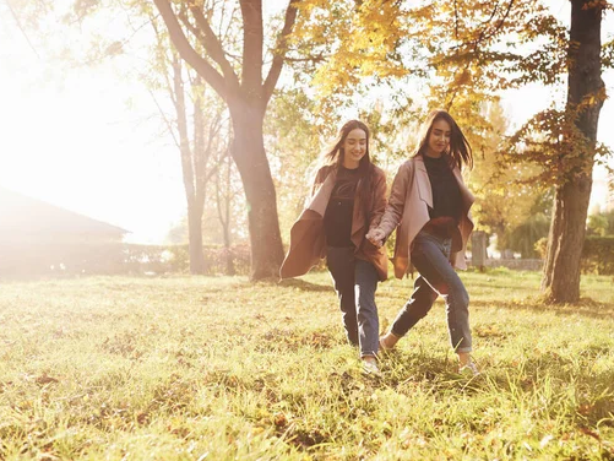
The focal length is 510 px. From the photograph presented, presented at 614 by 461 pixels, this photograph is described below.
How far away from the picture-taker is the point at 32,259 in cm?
2211

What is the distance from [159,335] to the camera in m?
5.77

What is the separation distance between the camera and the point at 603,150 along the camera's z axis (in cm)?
824

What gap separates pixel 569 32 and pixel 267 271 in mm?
8144

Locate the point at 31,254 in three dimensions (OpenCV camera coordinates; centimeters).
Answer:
(-1170, 102, 2209)

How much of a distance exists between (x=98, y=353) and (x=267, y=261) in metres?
7.83

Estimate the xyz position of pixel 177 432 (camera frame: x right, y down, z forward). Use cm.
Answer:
(-73, 114, 288)

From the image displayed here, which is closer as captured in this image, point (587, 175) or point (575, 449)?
point (575, 449)

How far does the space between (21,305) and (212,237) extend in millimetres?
42829

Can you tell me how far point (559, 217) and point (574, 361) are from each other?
19.0 ft

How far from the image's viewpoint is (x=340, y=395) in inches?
139

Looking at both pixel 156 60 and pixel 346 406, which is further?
pixel 156 60

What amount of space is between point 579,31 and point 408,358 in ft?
25.4

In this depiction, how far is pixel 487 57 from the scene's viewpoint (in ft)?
28.1

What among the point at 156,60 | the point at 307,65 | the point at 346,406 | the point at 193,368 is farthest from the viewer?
the point at 156,60

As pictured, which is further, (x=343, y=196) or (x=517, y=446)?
(x=343, y=196)

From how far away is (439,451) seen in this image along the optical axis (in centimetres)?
267

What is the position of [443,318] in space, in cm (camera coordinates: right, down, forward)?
(198, 127, 728)

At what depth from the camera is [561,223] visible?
920 cm

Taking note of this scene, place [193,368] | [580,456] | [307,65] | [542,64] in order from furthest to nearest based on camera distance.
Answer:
[307,65], [542,64], [193,368], [580,456]

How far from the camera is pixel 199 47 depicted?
1600 centimetres

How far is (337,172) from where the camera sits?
14.8 ft

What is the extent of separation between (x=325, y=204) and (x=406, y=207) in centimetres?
71
